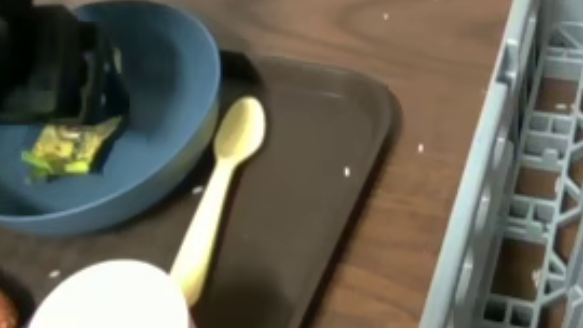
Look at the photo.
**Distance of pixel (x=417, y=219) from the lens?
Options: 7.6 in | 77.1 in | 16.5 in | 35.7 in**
16.5 in

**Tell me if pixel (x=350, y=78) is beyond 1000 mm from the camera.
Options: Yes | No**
No

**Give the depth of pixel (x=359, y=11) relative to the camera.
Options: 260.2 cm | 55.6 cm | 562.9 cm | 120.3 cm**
55.6 cm

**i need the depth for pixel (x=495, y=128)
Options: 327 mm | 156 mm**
327 mm

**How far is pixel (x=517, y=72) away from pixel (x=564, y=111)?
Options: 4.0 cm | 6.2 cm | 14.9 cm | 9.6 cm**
9.6 cm

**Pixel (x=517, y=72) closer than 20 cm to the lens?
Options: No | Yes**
No

